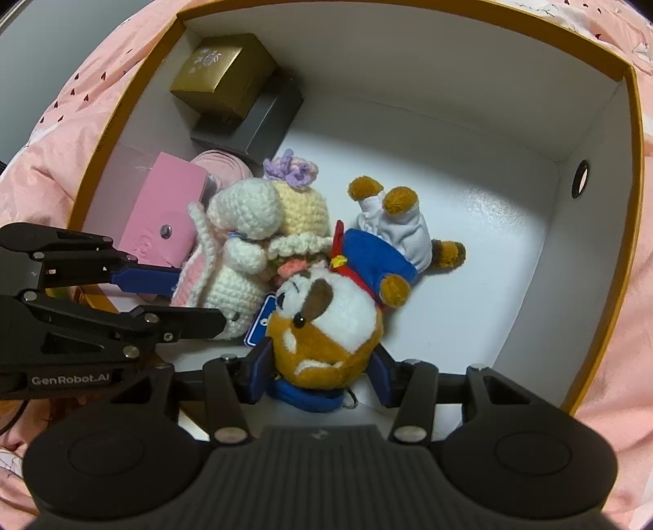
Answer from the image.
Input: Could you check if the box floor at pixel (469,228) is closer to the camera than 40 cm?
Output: yep
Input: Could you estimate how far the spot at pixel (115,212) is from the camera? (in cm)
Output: about 20.1 cm
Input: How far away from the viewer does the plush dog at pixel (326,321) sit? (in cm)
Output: about 13.8 cm
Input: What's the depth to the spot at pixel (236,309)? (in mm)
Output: about 167 mm
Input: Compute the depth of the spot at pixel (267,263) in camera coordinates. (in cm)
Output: about 16.4 cm
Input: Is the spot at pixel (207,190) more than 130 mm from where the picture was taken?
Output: yep
